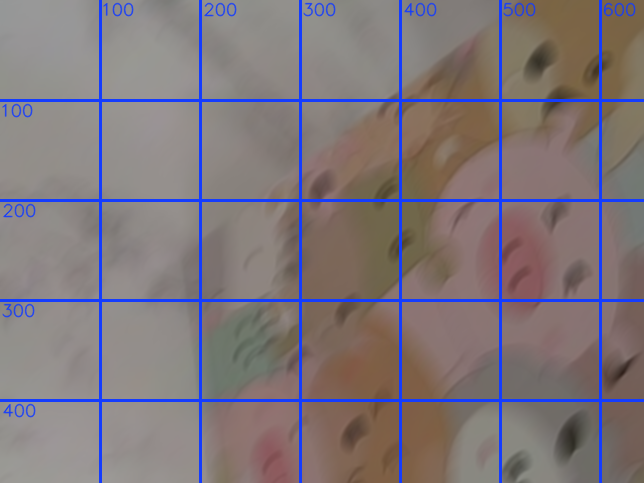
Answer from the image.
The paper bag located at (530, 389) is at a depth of 22.5 centimetres.
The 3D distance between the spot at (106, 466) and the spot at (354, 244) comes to 12.4 centimetres.
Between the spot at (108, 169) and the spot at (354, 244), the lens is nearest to the spot at (354, 244).
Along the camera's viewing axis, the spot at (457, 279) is 24.7 centimetres out.
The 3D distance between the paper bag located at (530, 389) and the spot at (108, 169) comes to 20.4 centimetres.
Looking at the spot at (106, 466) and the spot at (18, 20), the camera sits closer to the spot at (106, 466).
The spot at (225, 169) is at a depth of 39.2 centimetres.
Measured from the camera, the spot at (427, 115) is 26.0 centimetres away.
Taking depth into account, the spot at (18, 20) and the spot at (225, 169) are 11.3 centimetres apart.
